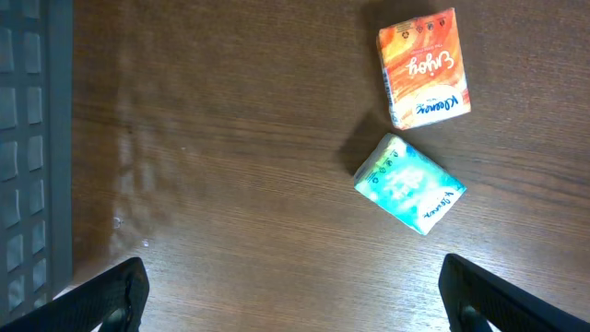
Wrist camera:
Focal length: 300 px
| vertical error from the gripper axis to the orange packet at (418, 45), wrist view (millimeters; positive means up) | 57 |
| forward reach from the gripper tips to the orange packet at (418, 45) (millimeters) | 157 |
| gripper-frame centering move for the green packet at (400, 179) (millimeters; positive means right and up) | 82, -40 |
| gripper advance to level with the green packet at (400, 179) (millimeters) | 136 |
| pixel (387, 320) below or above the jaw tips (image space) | below |
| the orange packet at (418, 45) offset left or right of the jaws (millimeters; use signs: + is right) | 88 |
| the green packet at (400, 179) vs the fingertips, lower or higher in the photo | higher |
